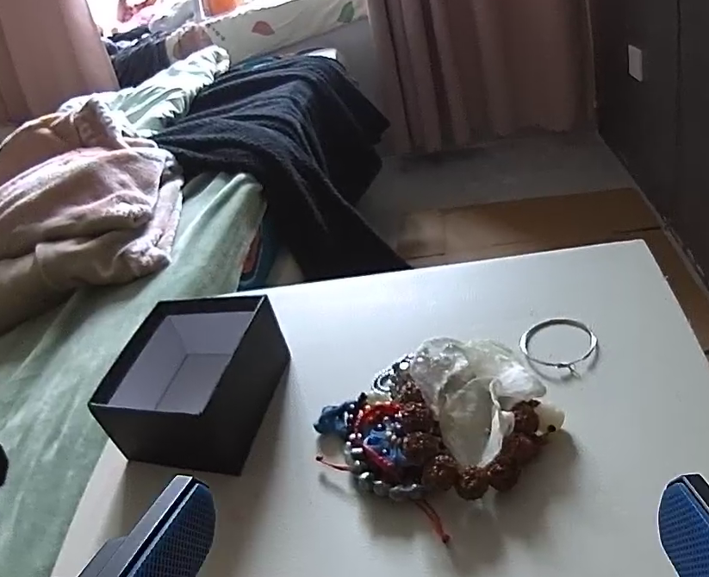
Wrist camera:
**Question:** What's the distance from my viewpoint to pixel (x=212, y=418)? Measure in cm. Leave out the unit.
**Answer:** 30.0

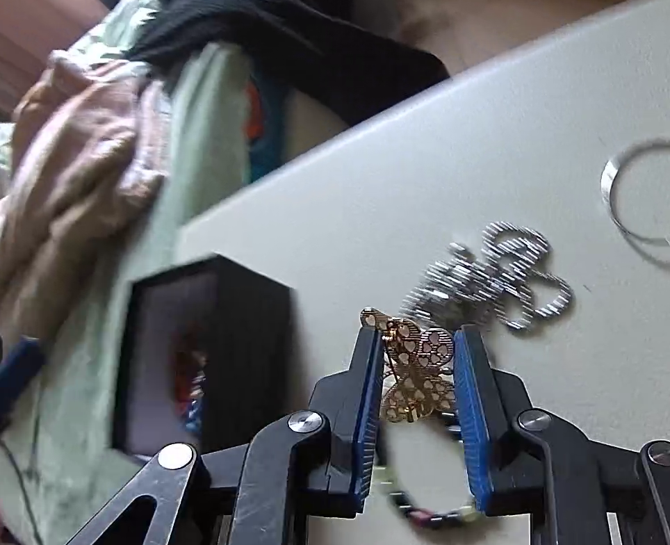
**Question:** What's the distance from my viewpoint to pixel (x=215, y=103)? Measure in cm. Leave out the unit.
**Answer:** 49.0

